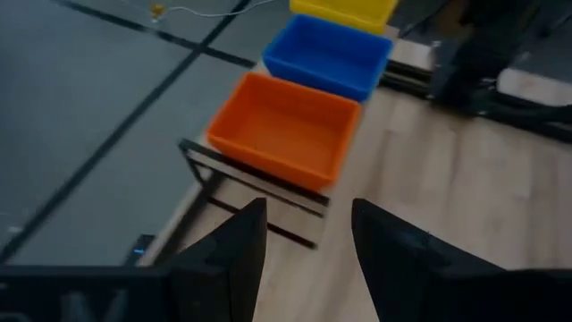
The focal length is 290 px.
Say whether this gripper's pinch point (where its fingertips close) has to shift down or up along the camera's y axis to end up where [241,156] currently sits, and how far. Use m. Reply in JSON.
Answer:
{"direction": "up", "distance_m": 0.027}

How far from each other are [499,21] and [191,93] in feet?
5.221

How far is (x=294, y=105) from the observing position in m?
0.377

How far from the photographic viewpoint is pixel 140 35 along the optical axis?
2.073 meters

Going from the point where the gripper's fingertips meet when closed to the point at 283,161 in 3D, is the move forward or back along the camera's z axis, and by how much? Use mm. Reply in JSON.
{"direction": "forward", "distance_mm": 189}

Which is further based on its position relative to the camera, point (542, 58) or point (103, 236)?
point (542, 58)

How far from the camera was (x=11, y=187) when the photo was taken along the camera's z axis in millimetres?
1408

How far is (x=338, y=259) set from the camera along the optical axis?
1.523ft

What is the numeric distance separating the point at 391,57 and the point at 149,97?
1.508m

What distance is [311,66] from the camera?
0.464 m

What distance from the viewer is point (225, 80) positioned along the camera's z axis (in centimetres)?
181.3

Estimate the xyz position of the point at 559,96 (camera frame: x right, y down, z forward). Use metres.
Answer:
(0.617, -0.154, 0.652)

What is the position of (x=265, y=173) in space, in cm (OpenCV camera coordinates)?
(-2.6, 1.1, 33.9)

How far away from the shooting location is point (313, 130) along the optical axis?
1.272ft

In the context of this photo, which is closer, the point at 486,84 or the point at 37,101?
the point at 486,84

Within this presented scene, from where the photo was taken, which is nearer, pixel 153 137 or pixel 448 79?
pixel 448 79

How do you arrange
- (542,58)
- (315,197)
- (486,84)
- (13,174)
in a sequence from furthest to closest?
(542,58), (13,174), (486,84), (315,197)

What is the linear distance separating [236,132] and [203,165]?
0.205 feet

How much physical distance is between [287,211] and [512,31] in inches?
19.21

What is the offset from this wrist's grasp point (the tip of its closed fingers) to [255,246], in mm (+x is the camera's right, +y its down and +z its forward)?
(-19, 4, -29)

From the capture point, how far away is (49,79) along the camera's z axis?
1.814 metres

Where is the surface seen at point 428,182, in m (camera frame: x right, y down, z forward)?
(0.263, 0.034, 0.538)

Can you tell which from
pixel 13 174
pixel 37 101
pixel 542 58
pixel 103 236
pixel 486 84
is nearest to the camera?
pixel 486 84

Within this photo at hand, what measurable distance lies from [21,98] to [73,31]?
674 mm

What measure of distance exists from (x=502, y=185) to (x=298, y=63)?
439mm

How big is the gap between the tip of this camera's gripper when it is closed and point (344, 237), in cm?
39.7

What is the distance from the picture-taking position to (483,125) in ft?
1.998
